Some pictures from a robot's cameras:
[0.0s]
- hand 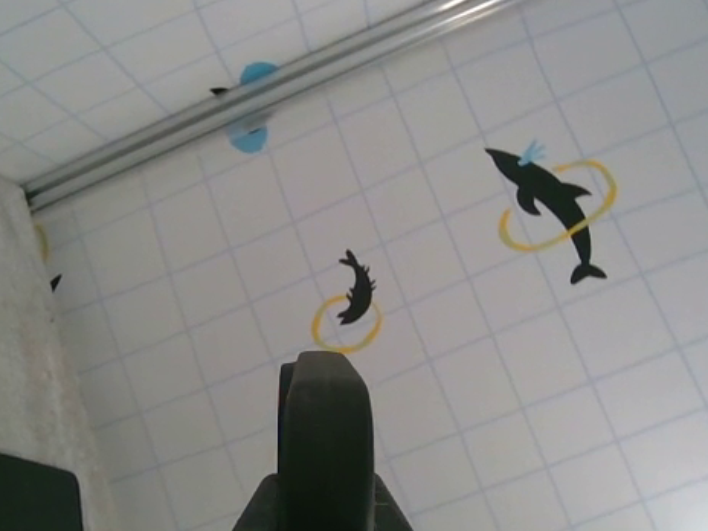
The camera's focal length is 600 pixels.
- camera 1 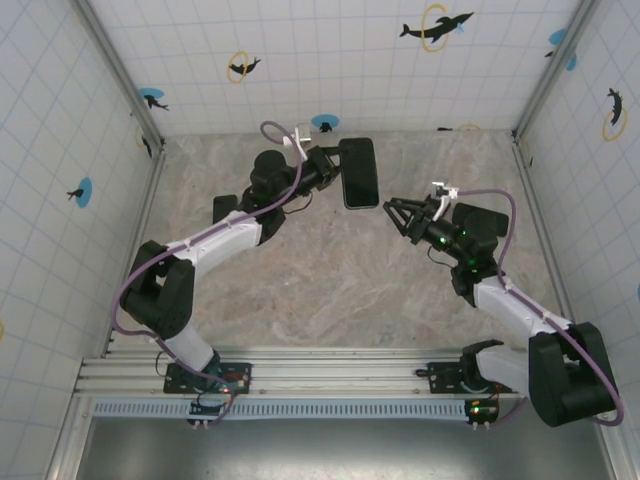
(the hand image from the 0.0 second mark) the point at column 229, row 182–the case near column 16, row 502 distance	16.4 inches
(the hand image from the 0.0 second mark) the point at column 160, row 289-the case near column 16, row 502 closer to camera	the case near column 16, row 502
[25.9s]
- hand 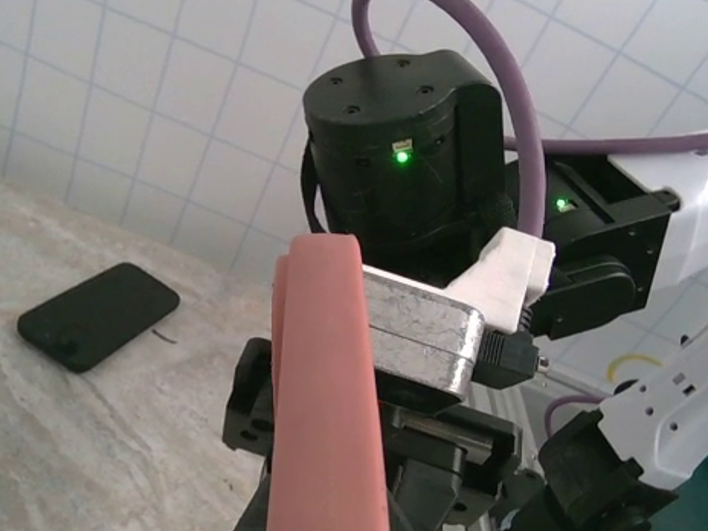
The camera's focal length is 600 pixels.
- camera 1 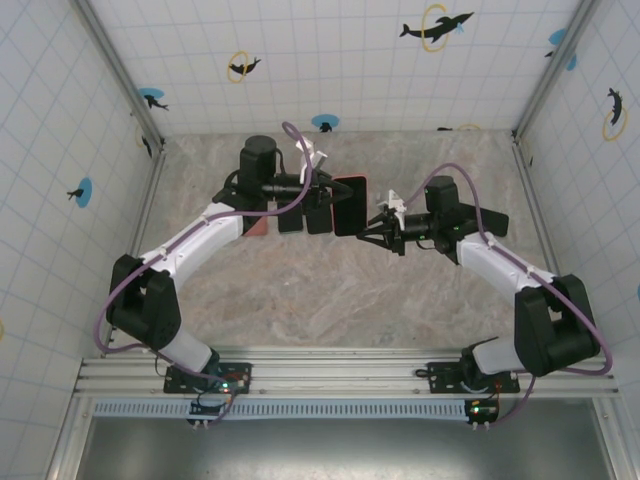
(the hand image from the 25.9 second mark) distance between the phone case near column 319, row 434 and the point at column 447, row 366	3.2 inches
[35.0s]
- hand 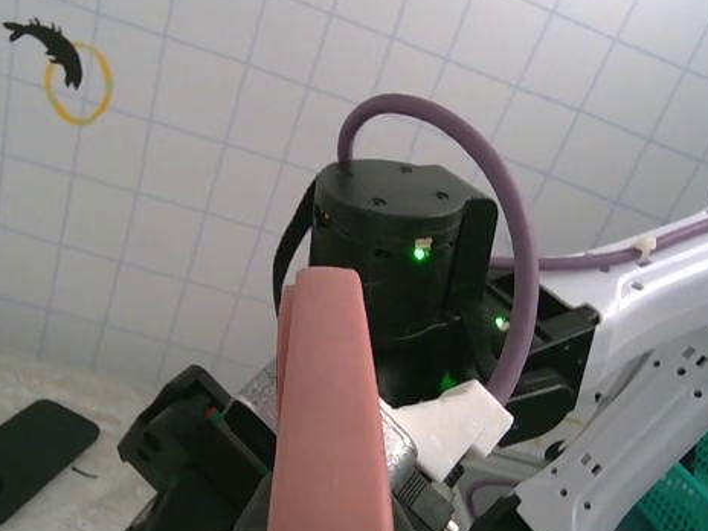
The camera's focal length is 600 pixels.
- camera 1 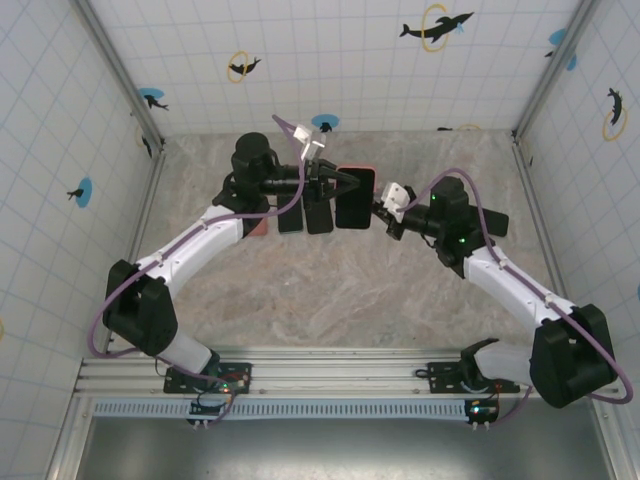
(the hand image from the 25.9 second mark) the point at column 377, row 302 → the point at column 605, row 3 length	22.7 inches
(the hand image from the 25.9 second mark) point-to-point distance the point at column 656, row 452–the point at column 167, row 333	16.1 inches
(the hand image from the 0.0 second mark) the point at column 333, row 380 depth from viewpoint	3.2 inches
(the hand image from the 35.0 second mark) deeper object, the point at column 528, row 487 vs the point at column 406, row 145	the point at column 406, row 145
